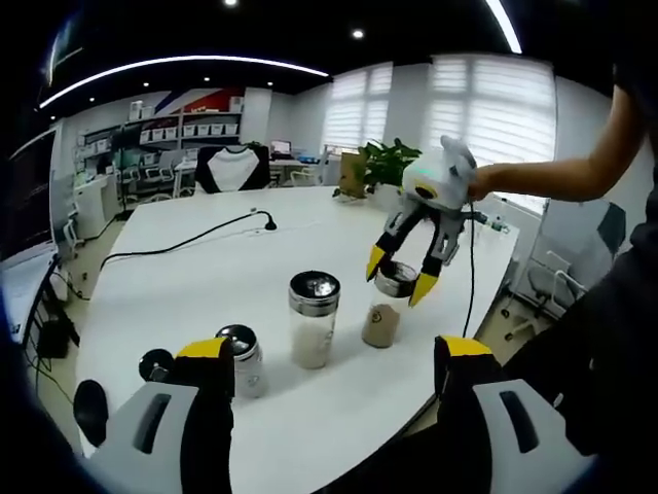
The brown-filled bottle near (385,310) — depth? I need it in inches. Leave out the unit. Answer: 10.4
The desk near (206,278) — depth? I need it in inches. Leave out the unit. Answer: 14.8
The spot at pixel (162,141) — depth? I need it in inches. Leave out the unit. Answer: 120.7
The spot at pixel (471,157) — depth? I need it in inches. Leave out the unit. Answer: 7.0
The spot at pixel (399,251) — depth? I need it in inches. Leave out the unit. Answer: 24.2
